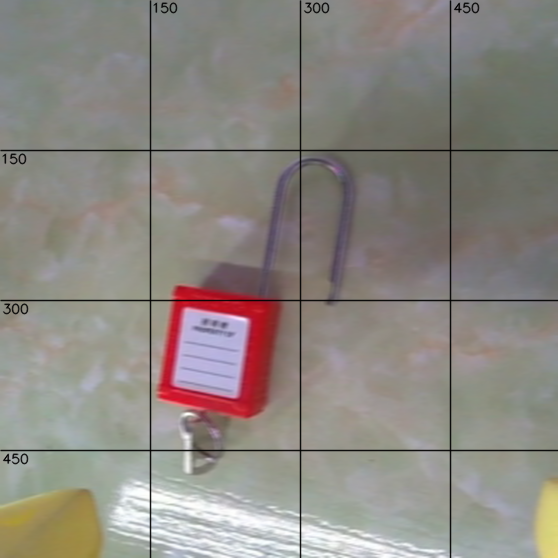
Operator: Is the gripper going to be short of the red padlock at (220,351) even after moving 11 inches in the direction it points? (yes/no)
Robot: no
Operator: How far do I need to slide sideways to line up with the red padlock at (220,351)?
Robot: Close to 1.3 inches left.
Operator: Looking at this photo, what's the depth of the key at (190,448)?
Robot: That's 9.1 inches.
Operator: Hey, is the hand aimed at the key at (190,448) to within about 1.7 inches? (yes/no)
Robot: no
